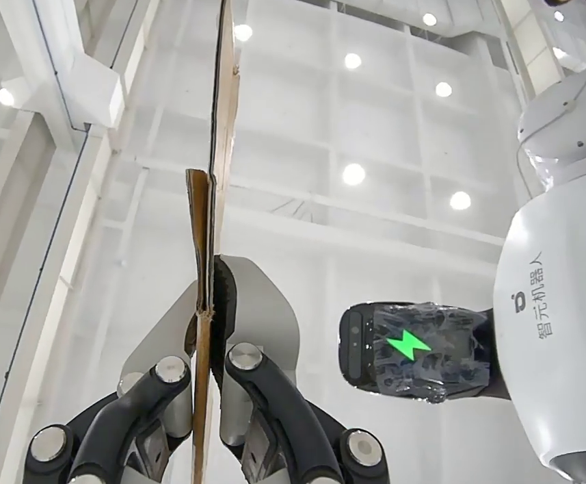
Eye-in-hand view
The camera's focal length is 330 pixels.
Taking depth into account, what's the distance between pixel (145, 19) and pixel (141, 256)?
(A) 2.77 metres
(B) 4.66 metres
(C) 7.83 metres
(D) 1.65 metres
A
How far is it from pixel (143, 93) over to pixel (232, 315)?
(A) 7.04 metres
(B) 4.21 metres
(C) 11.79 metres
B
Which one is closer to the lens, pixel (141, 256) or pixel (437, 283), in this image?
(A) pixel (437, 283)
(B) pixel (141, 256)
B
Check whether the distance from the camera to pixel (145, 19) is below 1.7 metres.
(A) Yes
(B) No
B
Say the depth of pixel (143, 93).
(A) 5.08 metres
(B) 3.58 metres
B
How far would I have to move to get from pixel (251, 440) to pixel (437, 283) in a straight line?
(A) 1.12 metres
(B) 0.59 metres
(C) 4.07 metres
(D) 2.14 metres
C
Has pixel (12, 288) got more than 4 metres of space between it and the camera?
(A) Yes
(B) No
B
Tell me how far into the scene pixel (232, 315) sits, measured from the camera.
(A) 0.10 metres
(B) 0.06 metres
A
